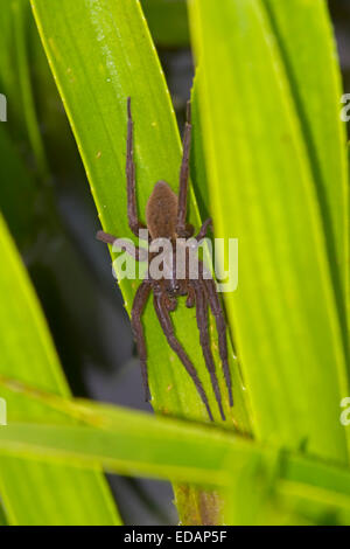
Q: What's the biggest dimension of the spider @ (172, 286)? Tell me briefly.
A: Estimated 5.0 cm.
